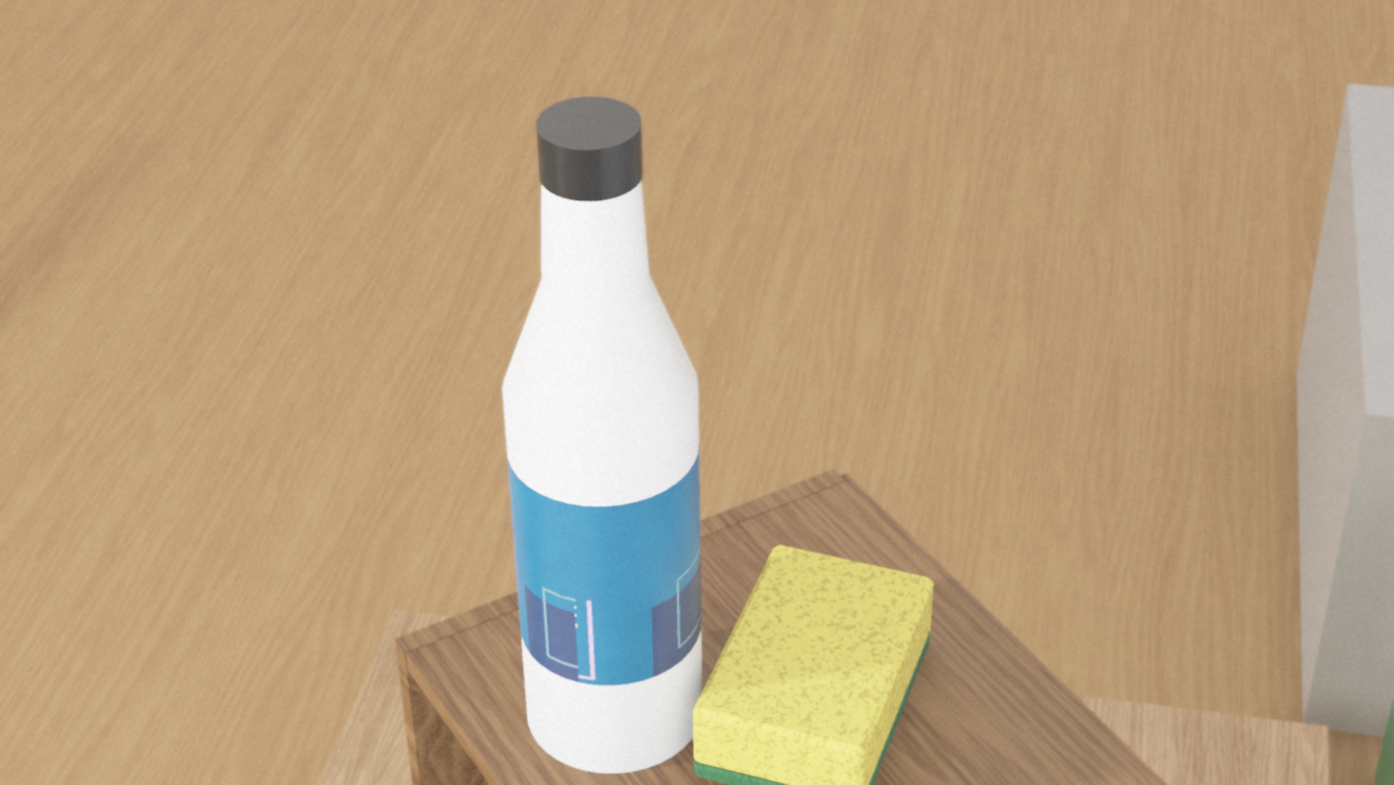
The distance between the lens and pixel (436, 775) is eighty-seven centimetres.
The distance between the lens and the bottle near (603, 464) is seventy centimetres.
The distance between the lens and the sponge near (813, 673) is seventy-seven centimetres.
